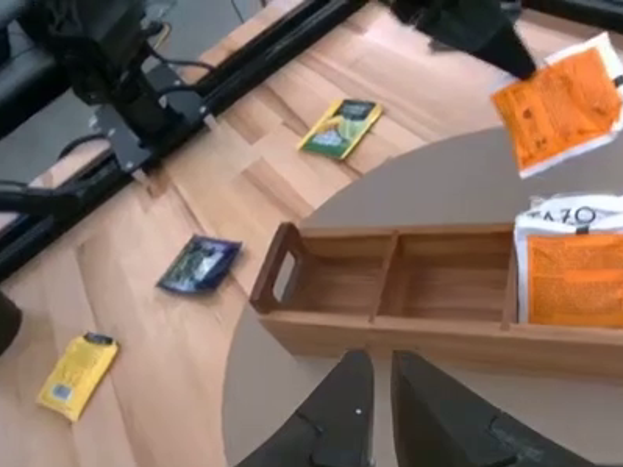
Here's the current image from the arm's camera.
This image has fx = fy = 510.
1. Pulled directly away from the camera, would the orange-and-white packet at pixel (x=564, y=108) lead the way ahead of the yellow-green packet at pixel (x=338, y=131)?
no
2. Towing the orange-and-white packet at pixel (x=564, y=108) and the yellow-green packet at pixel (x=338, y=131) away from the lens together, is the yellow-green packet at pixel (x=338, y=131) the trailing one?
no
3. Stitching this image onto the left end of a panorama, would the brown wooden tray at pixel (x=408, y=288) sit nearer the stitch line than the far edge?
yes
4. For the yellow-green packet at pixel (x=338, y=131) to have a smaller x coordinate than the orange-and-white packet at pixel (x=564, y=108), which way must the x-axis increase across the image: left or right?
right
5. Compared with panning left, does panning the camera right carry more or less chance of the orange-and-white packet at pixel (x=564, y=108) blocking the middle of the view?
more
